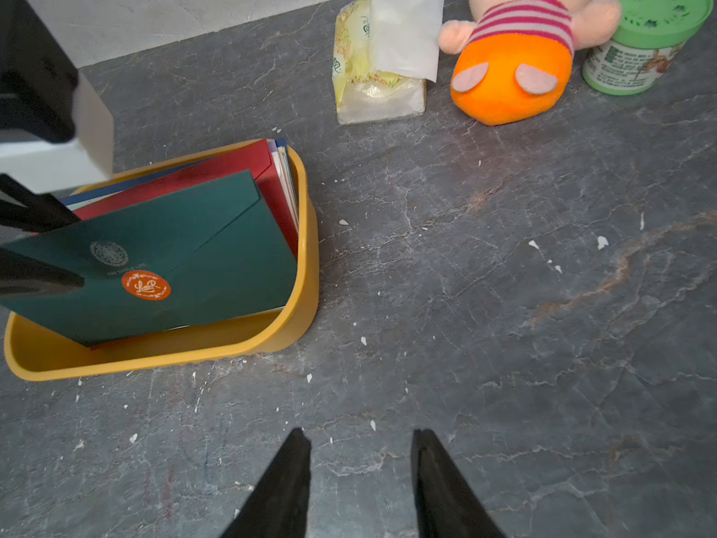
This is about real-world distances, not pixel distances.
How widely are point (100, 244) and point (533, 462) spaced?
0.298 m

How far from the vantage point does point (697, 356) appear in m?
0.188

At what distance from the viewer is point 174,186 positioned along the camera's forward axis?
21.4 centimetres

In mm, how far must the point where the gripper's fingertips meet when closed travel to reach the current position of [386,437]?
130

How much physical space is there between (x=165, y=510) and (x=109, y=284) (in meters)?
0.159

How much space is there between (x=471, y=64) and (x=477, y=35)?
0.091ft

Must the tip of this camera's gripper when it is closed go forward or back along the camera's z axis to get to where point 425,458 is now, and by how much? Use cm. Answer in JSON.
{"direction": "back", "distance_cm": 1.9}

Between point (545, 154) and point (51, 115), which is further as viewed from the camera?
point (545, 154)

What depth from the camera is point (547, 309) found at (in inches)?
8.53

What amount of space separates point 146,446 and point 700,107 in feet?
1.716

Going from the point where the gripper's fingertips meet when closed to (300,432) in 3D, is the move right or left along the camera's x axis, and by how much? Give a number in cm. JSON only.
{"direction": "left", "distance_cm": 2.0}

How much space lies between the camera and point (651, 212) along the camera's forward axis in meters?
0.224

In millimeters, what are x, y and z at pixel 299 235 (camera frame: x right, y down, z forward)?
(-44, -23, 223)

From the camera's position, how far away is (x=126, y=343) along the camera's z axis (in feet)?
0.860

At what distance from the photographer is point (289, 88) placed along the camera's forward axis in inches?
14.29

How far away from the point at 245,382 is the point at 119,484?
0.391 ft

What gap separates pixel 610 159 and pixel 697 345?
0.143 meters

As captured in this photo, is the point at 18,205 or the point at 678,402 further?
the point at 678,402

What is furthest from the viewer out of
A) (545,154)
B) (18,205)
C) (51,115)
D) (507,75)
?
(545,154)

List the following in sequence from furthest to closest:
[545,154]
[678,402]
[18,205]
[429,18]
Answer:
[429,18] → [545,154] → [678,402] → [18,205]

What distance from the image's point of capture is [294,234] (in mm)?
222

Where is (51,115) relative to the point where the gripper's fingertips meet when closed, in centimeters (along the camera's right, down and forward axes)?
(-10.3, -9.8, 0.5)

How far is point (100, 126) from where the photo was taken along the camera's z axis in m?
0.123

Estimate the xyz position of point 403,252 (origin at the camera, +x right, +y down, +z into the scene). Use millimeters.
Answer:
(38, -13, 256)

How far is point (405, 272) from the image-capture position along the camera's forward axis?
24.9cm

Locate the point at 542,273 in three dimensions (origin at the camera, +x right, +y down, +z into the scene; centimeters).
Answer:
(14.0, 0.3, 22.5)

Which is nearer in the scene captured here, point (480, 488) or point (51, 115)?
point (51, 115)
